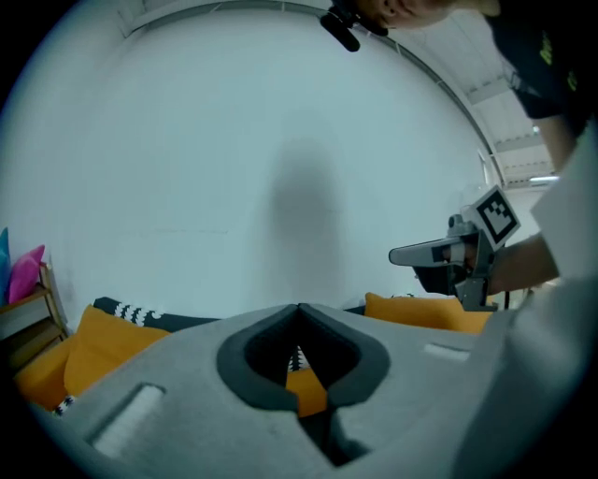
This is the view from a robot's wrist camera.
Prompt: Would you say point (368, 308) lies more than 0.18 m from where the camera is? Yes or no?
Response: Yes

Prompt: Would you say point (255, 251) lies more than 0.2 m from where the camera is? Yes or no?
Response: Yes

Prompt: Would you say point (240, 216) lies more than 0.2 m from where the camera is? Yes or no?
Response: Yes

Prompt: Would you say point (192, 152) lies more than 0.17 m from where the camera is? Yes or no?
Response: Yes

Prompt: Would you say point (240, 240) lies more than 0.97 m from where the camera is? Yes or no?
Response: No

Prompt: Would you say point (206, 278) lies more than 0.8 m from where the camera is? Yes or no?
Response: No

